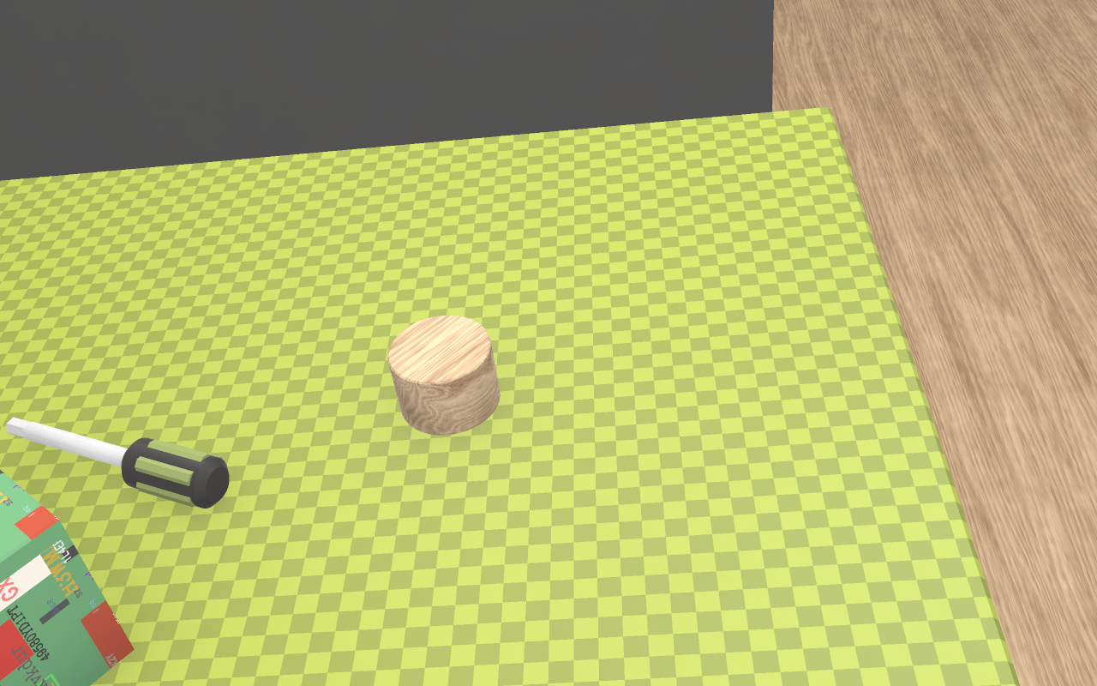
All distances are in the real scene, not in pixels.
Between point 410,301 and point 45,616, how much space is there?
0.22 metres

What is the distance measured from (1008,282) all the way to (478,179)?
4.516ft

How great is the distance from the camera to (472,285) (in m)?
0.54

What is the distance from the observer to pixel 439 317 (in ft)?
1.57

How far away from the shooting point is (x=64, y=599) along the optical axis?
37.3cm

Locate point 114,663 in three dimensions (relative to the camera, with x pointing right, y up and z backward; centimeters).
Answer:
(-14.7, -10.9, -39.9)

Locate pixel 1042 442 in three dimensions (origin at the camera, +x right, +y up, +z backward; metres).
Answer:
(0.641, -0.129, -1.528)

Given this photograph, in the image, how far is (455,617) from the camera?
40.0cm

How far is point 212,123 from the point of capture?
99.0 cm

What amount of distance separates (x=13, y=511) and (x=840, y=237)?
0.36m

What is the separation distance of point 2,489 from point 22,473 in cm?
11.4

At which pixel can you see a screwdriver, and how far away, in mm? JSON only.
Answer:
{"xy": [143, 463], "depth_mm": 446}

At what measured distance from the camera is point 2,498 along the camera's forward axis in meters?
0.37

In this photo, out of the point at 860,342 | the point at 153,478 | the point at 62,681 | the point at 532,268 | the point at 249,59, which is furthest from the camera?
the point at 249,59

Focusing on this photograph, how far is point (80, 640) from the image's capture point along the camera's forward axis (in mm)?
384

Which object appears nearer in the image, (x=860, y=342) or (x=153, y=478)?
(x=153, y=478)

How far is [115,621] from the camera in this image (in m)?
0.39

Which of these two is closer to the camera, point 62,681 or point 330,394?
point 62,681
